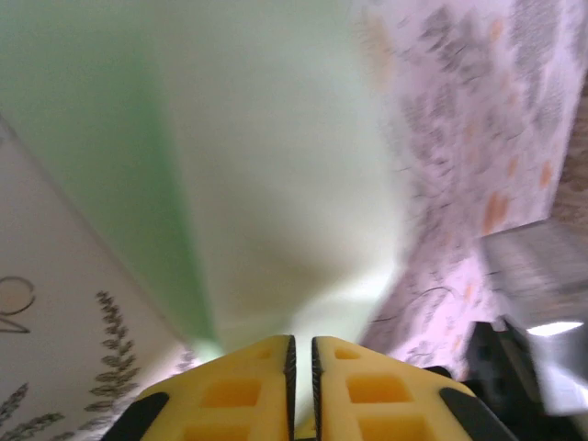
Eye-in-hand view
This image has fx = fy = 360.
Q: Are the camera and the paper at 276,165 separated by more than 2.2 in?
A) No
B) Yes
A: B)
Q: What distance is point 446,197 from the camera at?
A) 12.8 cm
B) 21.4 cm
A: B)
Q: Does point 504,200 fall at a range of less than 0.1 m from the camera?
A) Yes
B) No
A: B)
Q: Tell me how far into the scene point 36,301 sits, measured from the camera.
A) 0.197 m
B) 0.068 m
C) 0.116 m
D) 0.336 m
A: B)
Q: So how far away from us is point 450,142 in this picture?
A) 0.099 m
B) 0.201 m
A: B)
